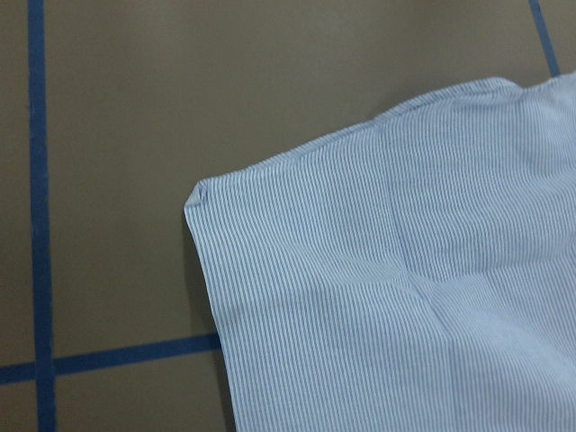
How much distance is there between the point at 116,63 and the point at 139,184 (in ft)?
0.278

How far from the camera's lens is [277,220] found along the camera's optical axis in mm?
263

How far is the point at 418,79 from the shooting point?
319 millimetres

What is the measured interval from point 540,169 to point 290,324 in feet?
0.703

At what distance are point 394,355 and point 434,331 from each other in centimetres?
2.9

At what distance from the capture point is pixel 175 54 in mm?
285

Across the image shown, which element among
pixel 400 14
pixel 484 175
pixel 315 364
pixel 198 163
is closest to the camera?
pixel 315 364

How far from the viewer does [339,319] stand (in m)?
0.246

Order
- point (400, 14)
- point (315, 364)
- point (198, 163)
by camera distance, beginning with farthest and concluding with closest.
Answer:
point (400, 14)
point (198, 163)
point (315, 364)

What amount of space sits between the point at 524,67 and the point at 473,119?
0.089m

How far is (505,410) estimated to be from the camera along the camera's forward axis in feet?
0.834

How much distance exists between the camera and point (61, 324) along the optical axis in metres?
0.237

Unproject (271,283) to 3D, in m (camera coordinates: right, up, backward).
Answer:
(-0.010, -0.038, -0.245)

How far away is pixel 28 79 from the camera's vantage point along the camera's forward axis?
0.265 meters

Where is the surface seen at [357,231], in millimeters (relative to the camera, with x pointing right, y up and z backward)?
(45, -9, -270)

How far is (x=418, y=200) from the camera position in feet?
0.923

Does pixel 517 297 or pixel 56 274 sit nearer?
pixel 56 274

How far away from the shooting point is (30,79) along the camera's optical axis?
10.40 inches

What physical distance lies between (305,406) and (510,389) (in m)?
0.127

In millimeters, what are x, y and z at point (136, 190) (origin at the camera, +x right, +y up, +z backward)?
(-95, 18, -260)

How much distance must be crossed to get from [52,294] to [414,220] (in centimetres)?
22.6

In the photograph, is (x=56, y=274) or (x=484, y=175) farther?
(x=484, y=175)
